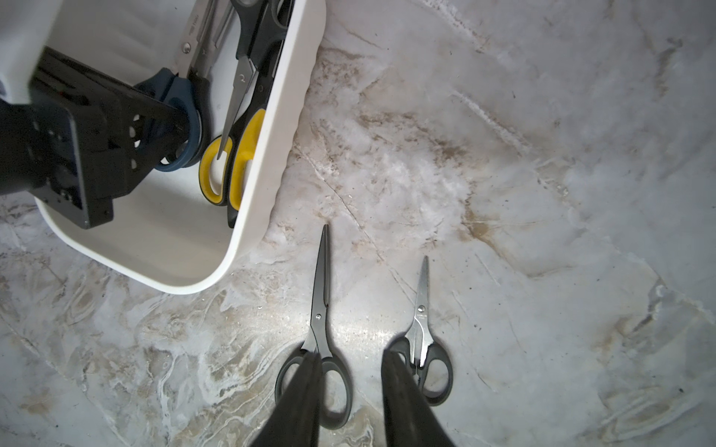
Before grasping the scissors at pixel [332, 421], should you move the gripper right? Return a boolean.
False
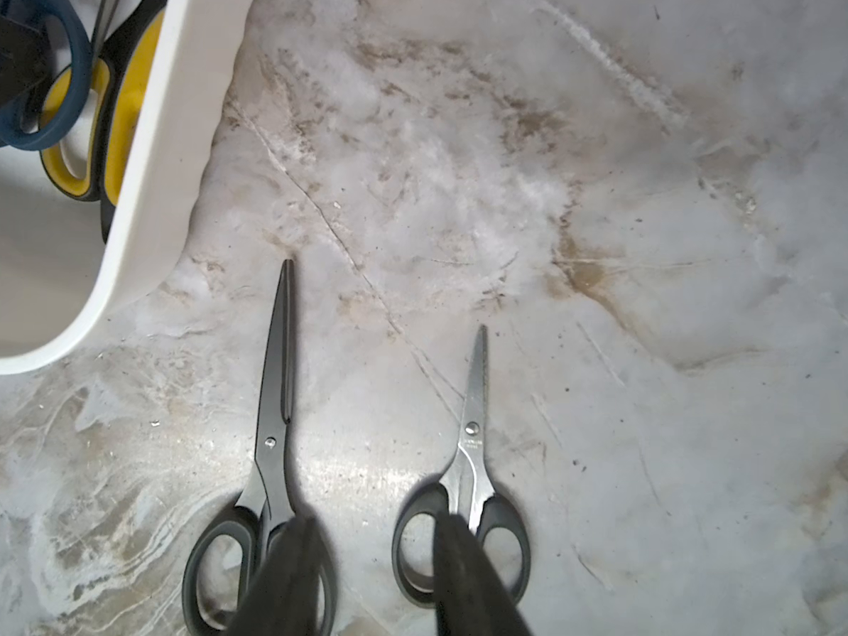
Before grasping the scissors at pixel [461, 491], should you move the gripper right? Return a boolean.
True
